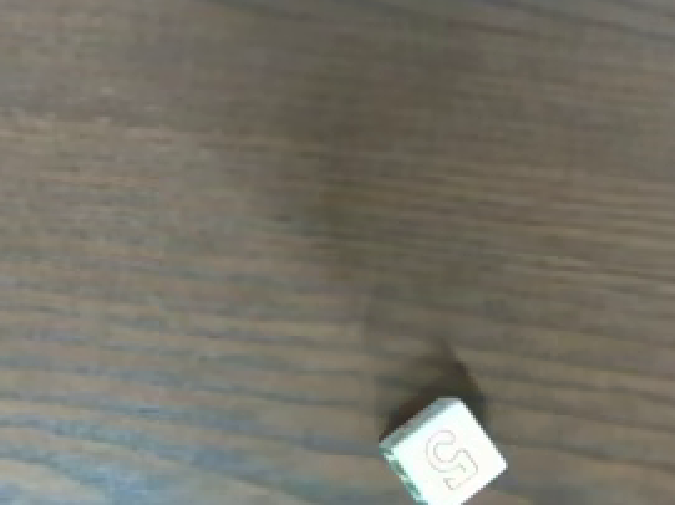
Is the block located at 444,456 small enough across to fit a 0.067 m opening? Yes or no?
=> Yes.
I'd like the distance from the camera to the block located at 444,456. Measure in meters. Reply in plain English.
=> The camera is 0.279 m from the block located at 444,456.
